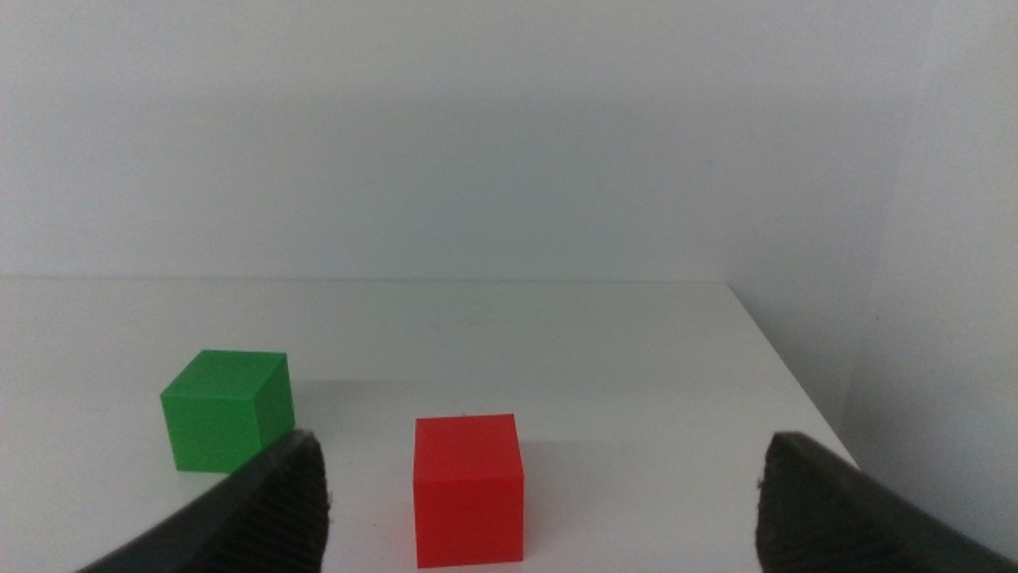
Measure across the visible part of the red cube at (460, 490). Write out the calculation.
Real size ≈ 4.9 cm
Edges: (412, 493), (523, 488)
Size in pixels = sqrt((523 - 412)^2 + (493 - 488)^2) = 111 px
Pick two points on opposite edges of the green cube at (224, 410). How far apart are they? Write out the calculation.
Real size ≈ 6.8 cm
Edges: (166, 417), (291, 404)
Size in pixels = sqrt((291 - 166)^2 + (417 - 404)^2) = 126 px
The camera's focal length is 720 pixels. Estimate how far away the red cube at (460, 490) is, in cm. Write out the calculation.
Distance = focal length * real size / size in pixels = 720 * 4.9 / 111 = 31.8 cm
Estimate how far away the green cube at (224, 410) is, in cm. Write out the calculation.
Distance = focal length * real size / size in pixels = 720 * 6.8 / 126 = 38.9 cm
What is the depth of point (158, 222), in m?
0.637
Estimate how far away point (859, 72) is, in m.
0.587
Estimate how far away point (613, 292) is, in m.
0.639
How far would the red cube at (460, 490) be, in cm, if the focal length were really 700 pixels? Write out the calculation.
Distance = focal length * real size / size in pixels = 700 * 4.9 / 111 = 30.9 cm
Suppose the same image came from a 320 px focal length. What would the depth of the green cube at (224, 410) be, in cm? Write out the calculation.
Distance = focal length * real size / size in pixels = 320 * 6.8 / 126 = 17.3 cm
